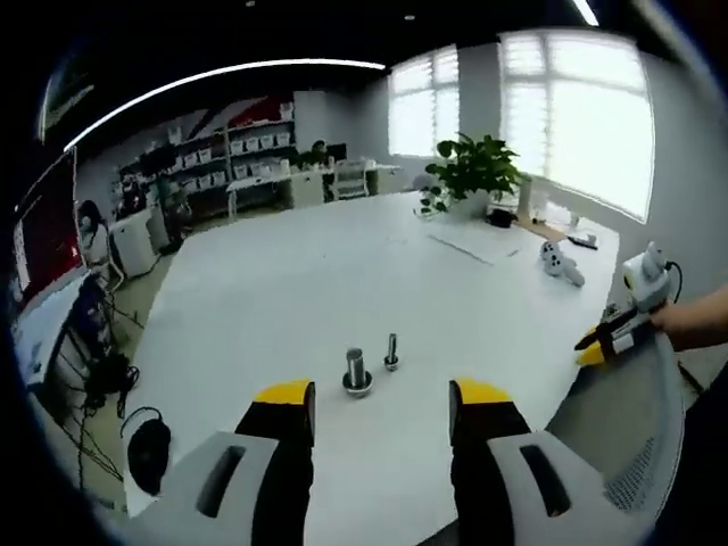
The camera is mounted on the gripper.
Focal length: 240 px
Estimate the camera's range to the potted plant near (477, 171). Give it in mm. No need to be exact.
832
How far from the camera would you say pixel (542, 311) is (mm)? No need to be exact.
406
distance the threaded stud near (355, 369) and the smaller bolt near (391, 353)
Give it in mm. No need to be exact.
66
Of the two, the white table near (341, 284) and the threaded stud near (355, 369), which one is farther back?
white table
